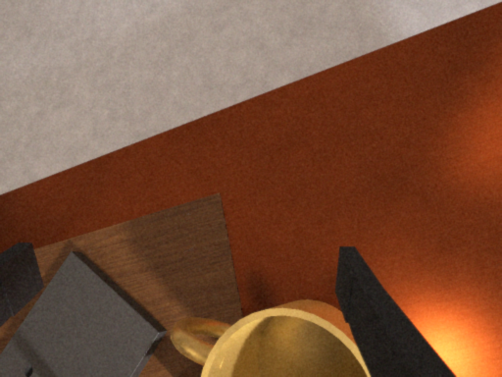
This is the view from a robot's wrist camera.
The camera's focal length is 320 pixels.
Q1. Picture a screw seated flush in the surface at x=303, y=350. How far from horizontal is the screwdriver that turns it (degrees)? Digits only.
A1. 90

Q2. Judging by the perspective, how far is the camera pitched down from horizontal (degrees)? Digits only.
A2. 67

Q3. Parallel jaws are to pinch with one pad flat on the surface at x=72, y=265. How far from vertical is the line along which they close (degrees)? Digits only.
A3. 0

